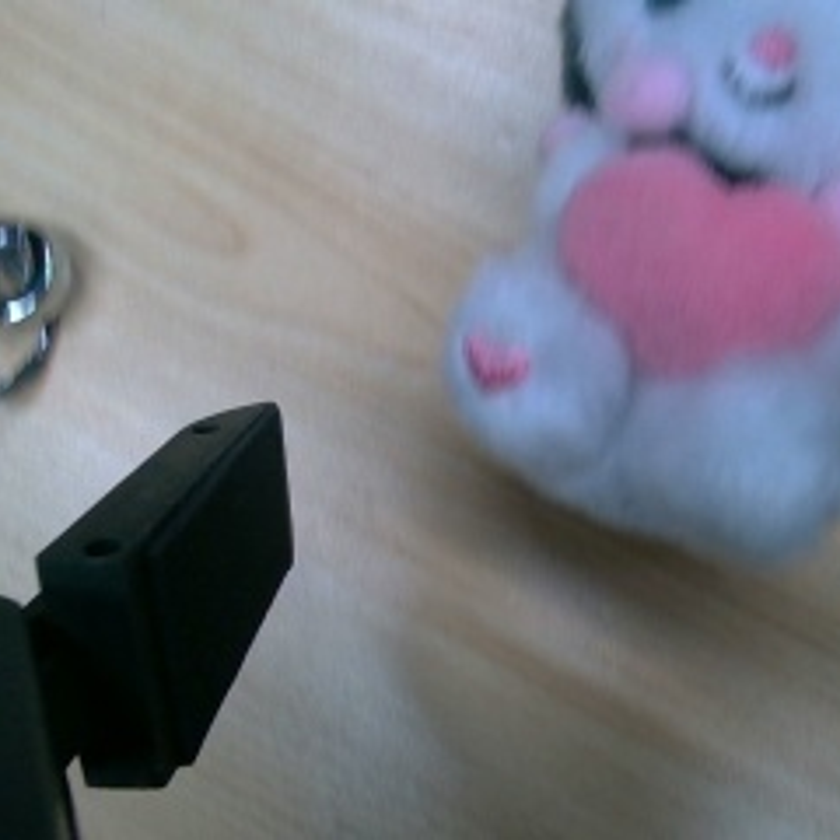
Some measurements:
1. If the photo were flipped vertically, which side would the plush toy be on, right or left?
Right.
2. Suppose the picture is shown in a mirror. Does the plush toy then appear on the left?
Yes.
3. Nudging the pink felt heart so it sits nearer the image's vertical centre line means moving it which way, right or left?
Left.
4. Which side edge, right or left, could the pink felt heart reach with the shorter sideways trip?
Right.
